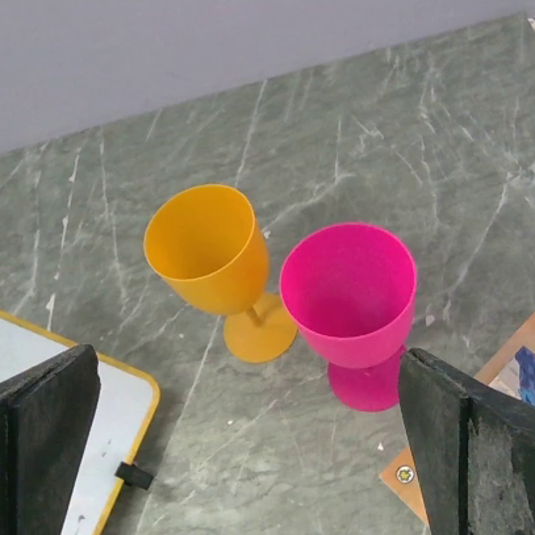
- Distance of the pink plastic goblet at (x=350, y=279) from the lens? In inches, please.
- I'd estimate 14.5 in.
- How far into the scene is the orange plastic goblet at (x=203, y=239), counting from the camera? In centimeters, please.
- The camera is 41.8 cm from the orange plastic goblet at (x=203, y=239).
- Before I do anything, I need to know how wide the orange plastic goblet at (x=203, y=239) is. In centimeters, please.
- Probably around 7.0 cm.
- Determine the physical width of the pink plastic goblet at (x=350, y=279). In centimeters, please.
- Around 7.4 cm across.
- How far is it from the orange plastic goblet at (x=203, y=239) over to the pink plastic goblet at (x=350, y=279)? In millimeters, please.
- ~126 mm
